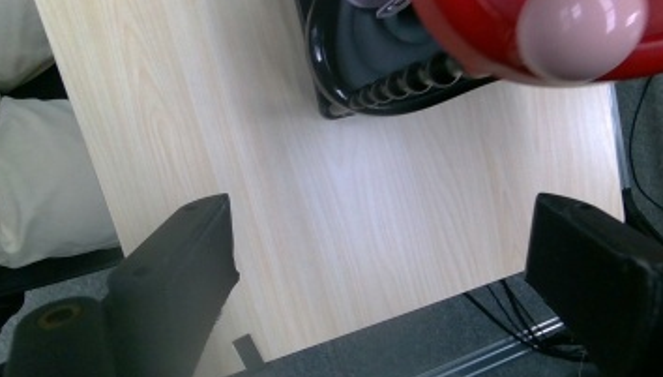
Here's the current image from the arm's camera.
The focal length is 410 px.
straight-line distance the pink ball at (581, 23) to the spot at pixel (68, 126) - 54.7 cm
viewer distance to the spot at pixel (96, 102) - 39.8 cm
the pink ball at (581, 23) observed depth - 10.1 cm
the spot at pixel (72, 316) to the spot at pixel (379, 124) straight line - 40.8 cm
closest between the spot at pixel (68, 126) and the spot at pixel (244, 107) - The spot at pixel (244, 107)
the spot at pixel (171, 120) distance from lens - 41.2 cm
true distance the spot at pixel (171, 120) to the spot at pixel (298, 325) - 26.0 cm
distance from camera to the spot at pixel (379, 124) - 45.0 cm
